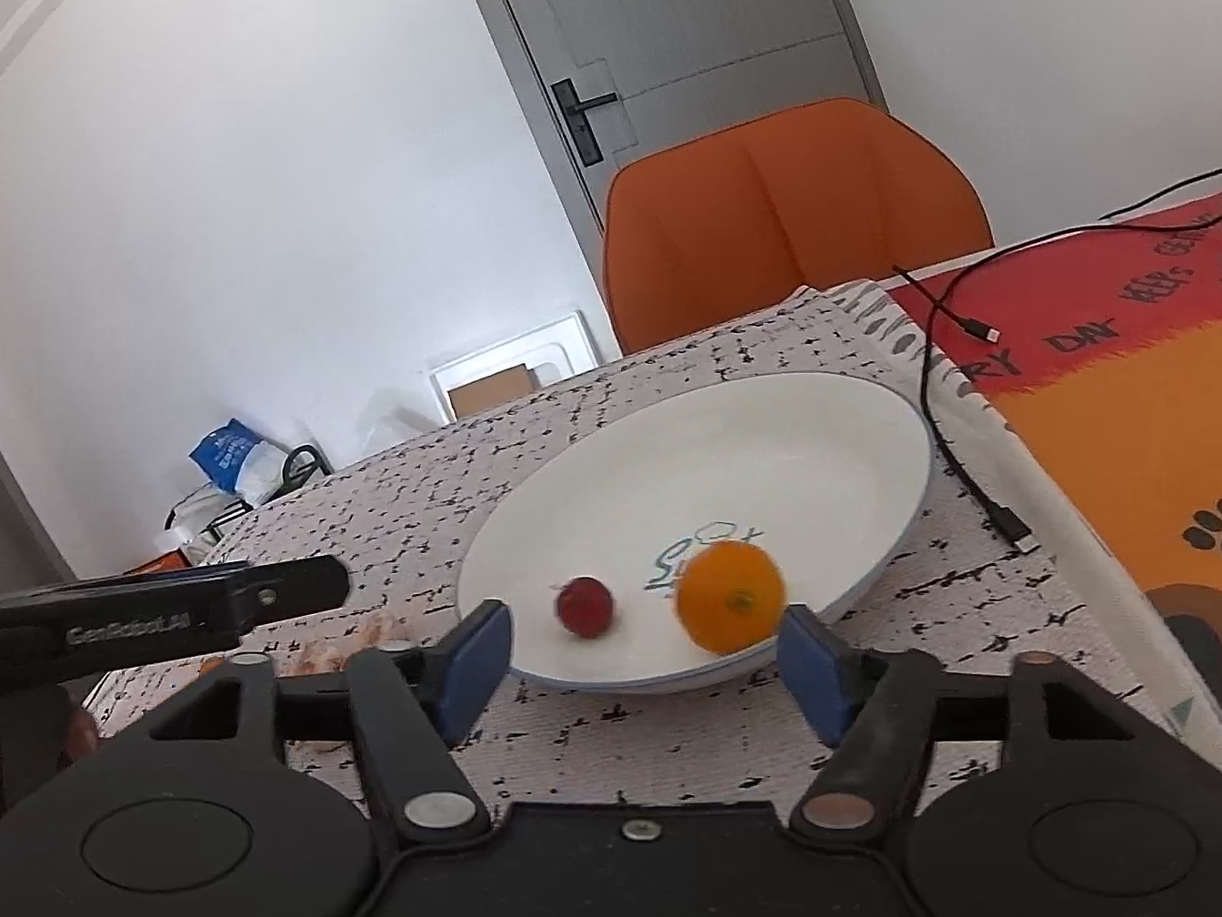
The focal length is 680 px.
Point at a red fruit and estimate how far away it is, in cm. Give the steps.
Pixel: (584, 605)
Opposite edges: (564, 586), (607, 628)
Size in the image = √((607 - 564)² + (628 - 586)²) = 60 px
Physical size ≈ 2.4 cm
Distance = focal length · physical size / size in the image = 680 · 2.4 / 60 = 27.2 cm
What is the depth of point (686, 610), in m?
0.236
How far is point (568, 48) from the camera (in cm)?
148.8
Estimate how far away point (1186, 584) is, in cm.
17.8
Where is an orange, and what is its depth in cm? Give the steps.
Pixel: (730, 600)
Opposite edges: (679, 617), (780, 573)
Size in the image = √((780 - 679)² + (617 - 573)²) = 110 px
Physical size ≈ 3.9 cm
Distance = focal length · physical size / size in the image = 680 · 3.9 / 110 = 24.1 cm
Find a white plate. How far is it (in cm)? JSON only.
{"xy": [806, 465], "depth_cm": 31.0}
